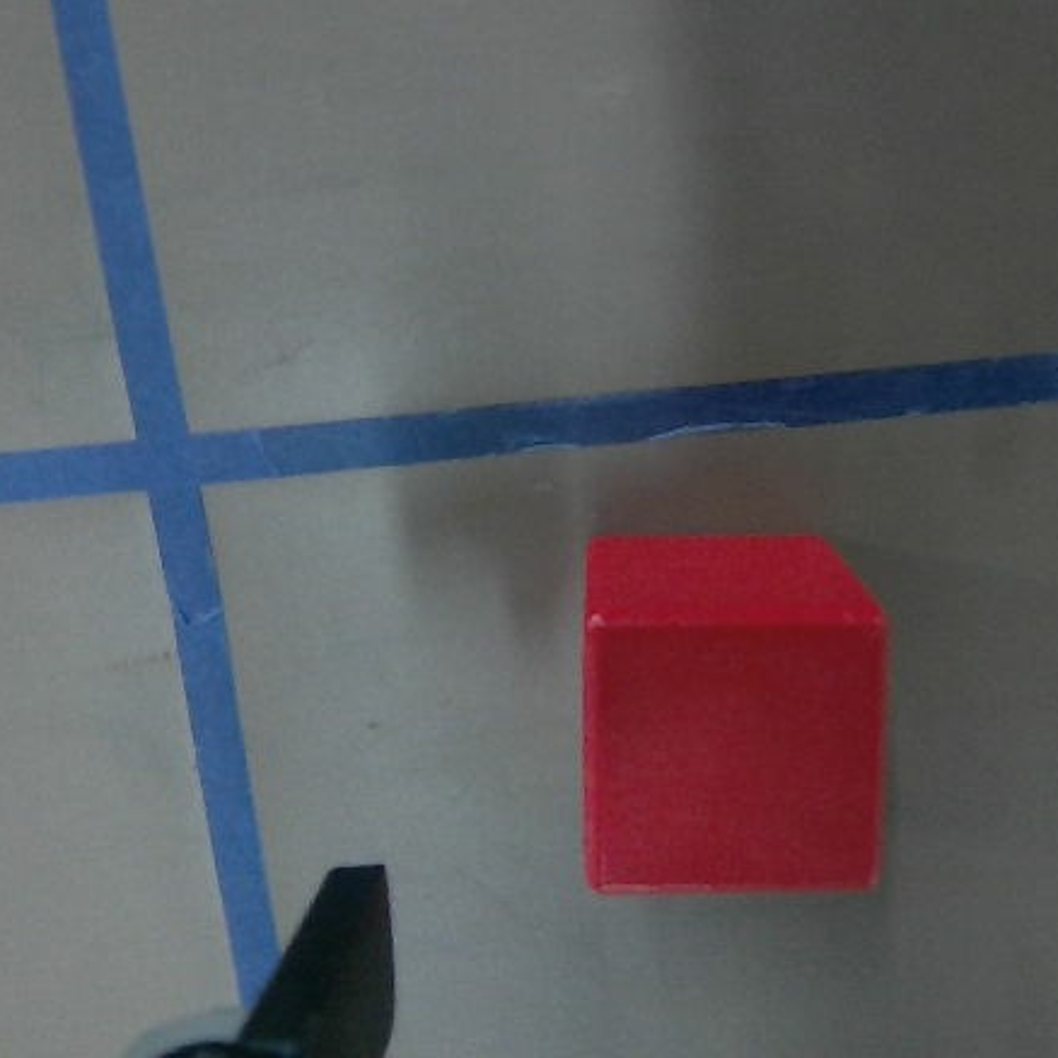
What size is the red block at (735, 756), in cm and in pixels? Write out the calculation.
Physical size: about 6.4 cm
Endpoints: (735, 537), (735, 890)
Apparent size = 890 - 537 = 353 px
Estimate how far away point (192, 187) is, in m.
0.205
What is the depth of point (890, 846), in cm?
23.8
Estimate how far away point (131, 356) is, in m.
0.211
